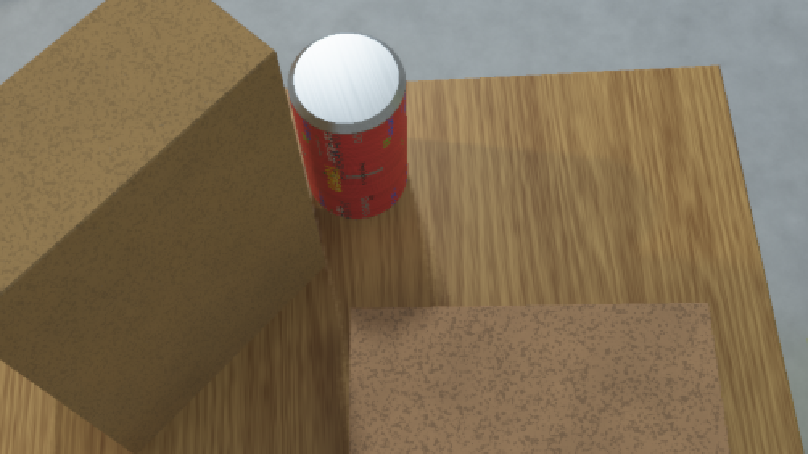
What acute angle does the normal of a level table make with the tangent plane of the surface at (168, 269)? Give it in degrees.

0°

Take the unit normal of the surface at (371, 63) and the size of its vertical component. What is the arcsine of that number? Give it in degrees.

90°

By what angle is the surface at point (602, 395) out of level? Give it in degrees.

0°

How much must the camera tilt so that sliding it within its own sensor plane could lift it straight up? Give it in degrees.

66°

